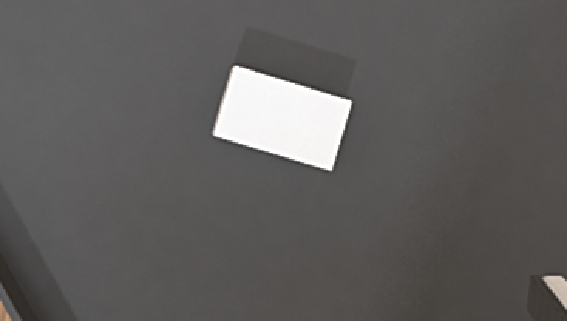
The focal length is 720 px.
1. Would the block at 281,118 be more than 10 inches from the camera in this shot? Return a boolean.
False
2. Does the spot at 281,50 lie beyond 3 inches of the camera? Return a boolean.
True
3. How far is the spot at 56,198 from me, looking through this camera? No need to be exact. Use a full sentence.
The range from the camera to the spot at 56,198 is 7 inches.
